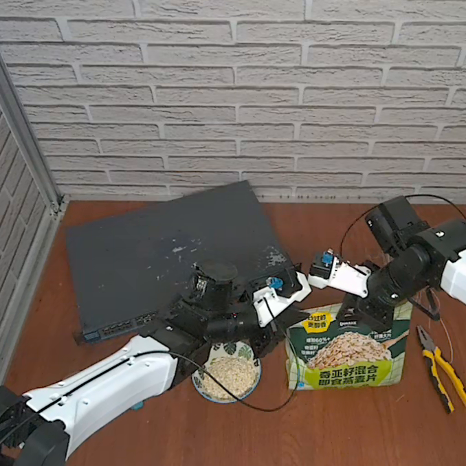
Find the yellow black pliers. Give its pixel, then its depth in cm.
(434, 356), 95.4 cm
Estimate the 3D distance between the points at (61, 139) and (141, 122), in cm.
19.9
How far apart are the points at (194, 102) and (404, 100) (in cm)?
44.6
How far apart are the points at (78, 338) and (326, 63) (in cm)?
72.6
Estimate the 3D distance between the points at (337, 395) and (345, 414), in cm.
3.7
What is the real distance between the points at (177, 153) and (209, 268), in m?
0.573
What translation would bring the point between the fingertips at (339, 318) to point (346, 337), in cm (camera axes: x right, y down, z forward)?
1.4, 3.5, 2.5
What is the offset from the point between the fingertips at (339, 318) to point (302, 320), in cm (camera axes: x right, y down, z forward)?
-6.3, 0.1, -1.6
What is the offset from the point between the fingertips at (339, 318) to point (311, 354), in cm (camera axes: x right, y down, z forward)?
-4.7, 6.2, 1.5
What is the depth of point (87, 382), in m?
0.516
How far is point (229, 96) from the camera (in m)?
1.045
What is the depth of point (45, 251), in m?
1.166
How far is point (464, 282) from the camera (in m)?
0.570
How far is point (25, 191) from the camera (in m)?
1.152
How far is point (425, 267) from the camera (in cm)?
60.4
